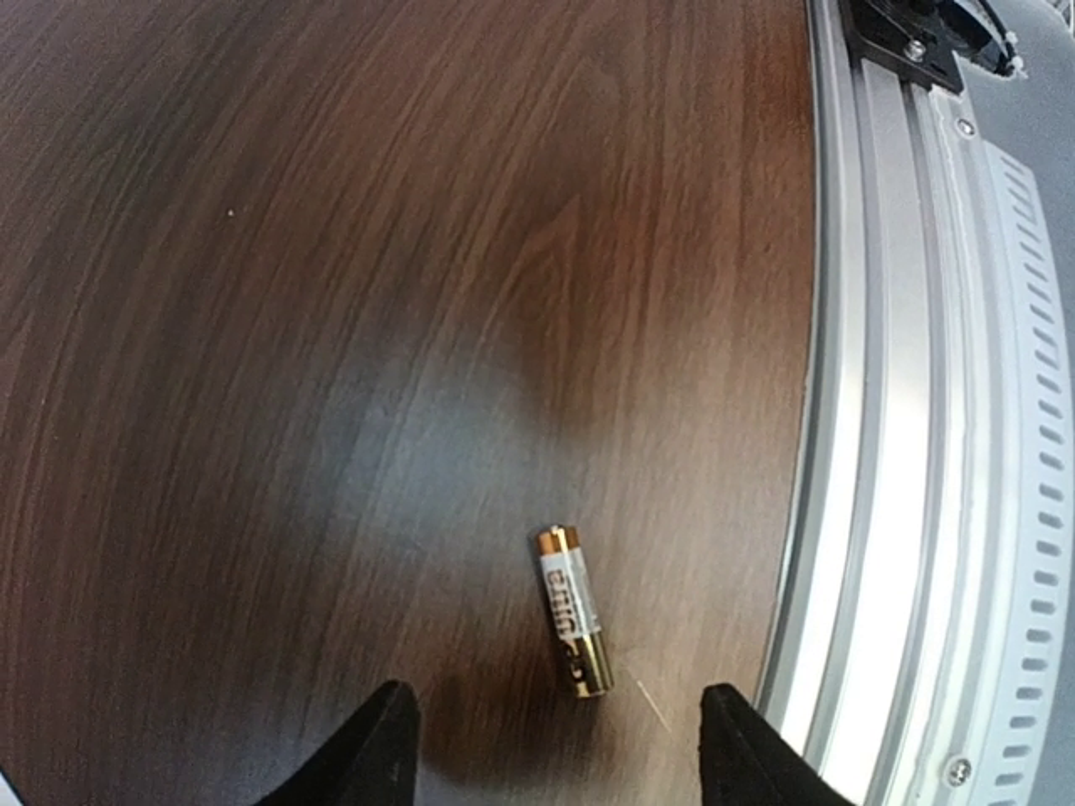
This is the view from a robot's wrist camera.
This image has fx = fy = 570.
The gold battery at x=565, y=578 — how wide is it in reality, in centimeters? 1.0 centimeters.
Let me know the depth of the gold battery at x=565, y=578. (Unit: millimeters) 133 millimeters.
